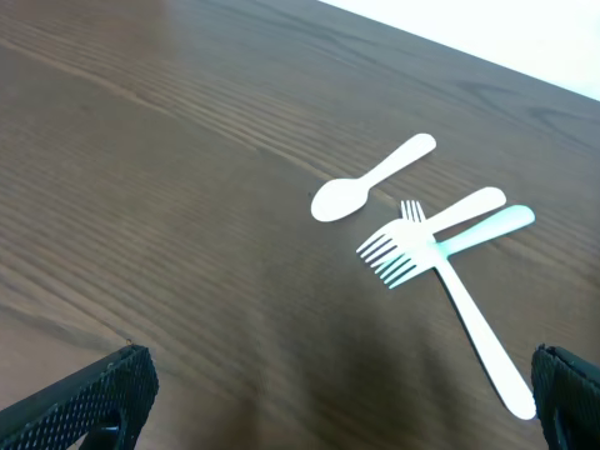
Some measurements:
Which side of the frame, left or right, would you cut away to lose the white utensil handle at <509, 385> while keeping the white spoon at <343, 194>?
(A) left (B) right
B
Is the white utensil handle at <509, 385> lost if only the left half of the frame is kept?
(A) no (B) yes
B
